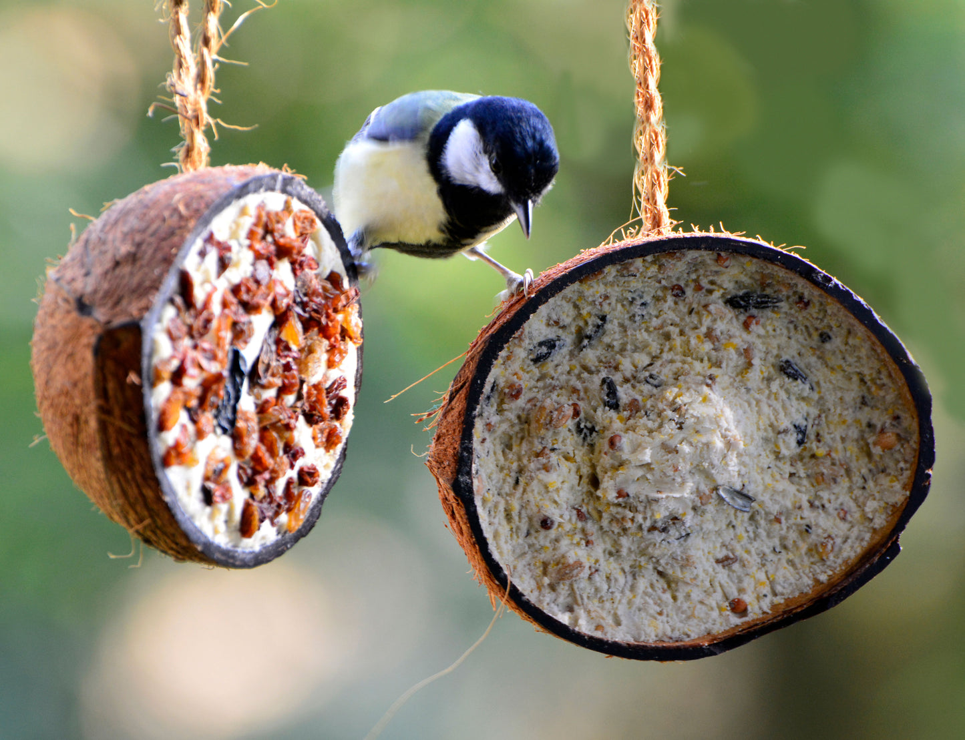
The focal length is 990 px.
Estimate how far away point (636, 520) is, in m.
0.23
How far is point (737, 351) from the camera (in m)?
0.24
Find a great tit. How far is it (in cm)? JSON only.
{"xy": [445, 175], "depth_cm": 23.2}
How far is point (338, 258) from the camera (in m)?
0.21
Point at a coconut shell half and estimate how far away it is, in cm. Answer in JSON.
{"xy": [682, 447], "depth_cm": 22.5}
